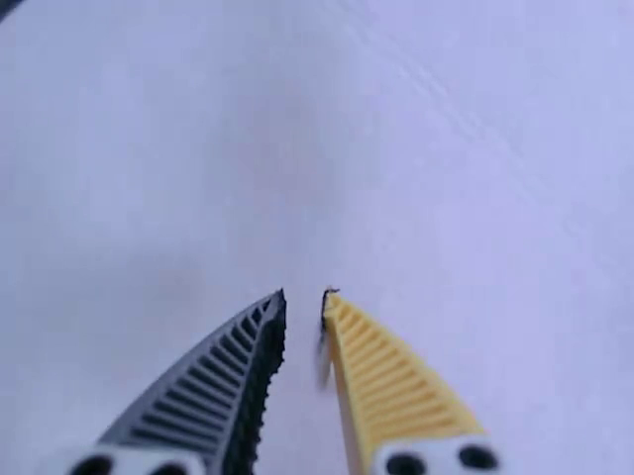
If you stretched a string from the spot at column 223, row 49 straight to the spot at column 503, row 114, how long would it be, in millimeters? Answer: 146 millimeters
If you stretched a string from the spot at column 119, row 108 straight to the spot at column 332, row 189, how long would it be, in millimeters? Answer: 127 millimeters
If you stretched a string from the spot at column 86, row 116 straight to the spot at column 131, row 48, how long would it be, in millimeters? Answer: 45 millimeters
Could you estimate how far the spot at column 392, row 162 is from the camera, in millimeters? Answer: 213 millimeters
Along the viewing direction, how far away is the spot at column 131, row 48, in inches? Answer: 9.8 inches
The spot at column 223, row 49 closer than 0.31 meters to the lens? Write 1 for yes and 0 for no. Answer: 1
